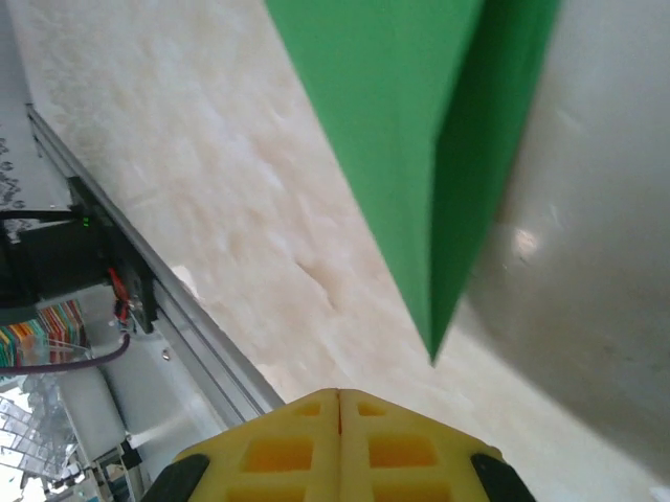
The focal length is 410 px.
The real-world distance between the spot at (501, 306) and the spot at (483, 203) is approximately 0.03 m.
The spot at (483, 203) appears at a camera distance of 0.09 m.
Of the spot at (259, 234) and the spot at (479, 253), the lower depth value goes to the spot at (479, 253).
